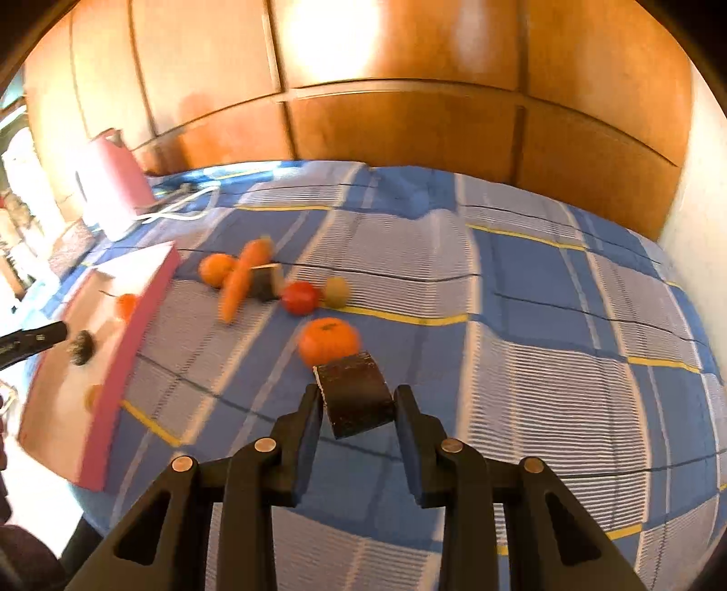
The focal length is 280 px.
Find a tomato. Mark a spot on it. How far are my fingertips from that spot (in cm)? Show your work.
Where the fingertips would meet: at (360, 394), depth: about 12.9 cm
Tomato: at (301, 296), depth: about 22.2 cm
Forward = object depth - fingertip depth = 22.2 - 12.9 = 9.3 cm
Right of the fingertips: about -4.7 cm
Down from the fingertips: about -5.3 cm
Straight-line distance = sqrt(forward^2 + right^2 + down^2) = sqrt(9.3^2 + (-4.7)^2 + (-5.3)^2) = 11.7 cm
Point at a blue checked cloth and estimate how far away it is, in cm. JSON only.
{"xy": [536, 325], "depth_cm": 20.6}
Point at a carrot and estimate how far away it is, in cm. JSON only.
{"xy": [256, 253], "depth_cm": 26.2}
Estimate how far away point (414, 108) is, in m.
0.342
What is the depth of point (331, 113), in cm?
37.9
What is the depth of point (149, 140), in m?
0.453
